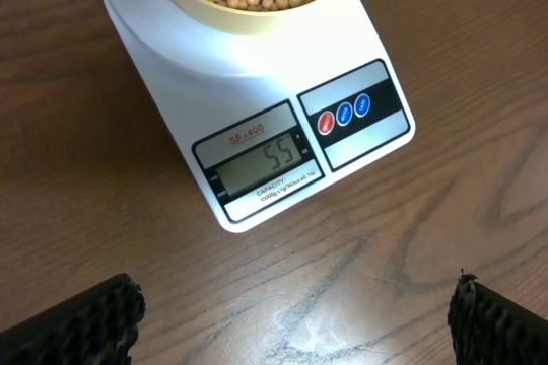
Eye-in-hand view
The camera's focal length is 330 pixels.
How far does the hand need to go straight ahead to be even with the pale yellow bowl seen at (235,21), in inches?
4.0

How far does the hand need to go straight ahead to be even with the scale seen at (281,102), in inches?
5.4

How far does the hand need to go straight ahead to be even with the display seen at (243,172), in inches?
4.5

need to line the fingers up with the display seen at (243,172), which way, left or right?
left

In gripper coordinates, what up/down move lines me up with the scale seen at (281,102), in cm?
up by 2.6

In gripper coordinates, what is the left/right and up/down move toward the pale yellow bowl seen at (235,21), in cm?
left by 3.0, then up by 7.2

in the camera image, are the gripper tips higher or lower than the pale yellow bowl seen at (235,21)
lower

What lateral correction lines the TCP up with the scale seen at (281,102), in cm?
left by 1.2

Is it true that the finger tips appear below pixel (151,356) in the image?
no

